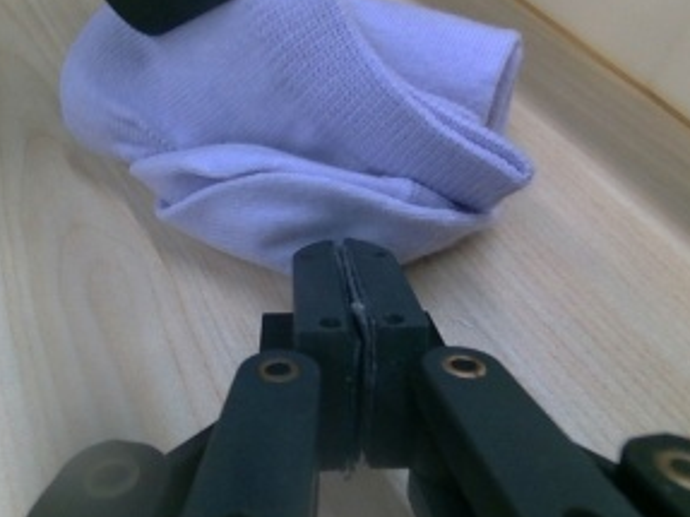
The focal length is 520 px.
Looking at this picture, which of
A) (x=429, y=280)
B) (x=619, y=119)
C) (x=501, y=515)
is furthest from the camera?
(x=619, y=119)

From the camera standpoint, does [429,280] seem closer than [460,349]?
No

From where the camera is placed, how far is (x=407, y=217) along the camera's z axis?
0.328 ft

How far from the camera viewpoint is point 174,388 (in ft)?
0.347

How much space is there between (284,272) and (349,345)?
49 millimetres

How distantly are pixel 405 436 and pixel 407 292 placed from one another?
2.0cm

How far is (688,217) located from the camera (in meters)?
0.128

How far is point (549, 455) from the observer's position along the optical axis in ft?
0.181

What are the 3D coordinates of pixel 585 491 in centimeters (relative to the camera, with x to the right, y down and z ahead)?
(2.2, 2.2, 5.1)

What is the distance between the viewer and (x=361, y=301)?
7.7 cm

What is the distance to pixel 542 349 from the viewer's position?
11.2 centimetres

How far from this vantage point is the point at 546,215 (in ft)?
0.422

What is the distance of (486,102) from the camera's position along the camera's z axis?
0.108m

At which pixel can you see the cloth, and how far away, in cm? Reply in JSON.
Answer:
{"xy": [301, 99], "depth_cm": 10.1}

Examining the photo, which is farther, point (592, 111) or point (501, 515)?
point (592, 111)

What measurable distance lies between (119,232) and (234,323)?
0.130ft

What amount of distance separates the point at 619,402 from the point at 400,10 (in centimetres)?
9.2

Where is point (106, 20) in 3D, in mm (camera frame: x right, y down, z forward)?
(-51, -52, 108)
